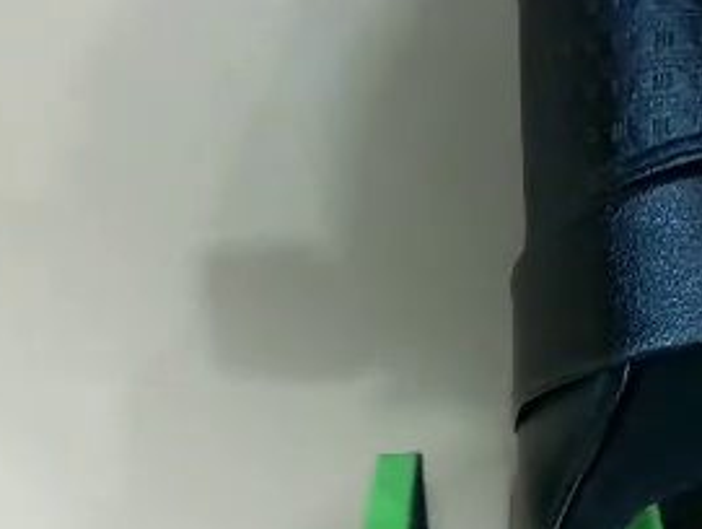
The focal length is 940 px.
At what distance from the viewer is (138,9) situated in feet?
0.584

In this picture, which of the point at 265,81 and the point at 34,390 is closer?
the point at 265,81

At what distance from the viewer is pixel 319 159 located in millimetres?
189

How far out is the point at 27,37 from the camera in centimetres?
18.1

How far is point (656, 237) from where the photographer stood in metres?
0.115

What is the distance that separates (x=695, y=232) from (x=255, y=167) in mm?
101

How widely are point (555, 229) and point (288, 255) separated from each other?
0.264ft

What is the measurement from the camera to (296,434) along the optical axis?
214 millimetres

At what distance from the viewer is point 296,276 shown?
199 millimetres

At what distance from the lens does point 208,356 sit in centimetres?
20.7

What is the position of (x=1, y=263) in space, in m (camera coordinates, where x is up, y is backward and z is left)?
(0.000, -0.200, 0.078)

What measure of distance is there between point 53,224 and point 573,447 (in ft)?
0.418

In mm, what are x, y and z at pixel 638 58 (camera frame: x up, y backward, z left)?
(28, -122, -39)

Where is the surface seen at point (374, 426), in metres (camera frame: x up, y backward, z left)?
(-0.037, -0.213, -0.005)

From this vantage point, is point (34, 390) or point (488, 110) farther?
point (34, 390)

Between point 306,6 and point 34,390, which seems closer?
point 306,6

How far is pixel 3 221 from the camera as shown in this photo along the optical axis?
196mm

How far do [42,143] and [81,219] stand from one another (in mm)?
18

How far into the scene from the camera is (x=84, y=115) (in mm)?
186

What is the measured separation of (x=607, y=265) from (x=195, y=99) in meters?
0.097
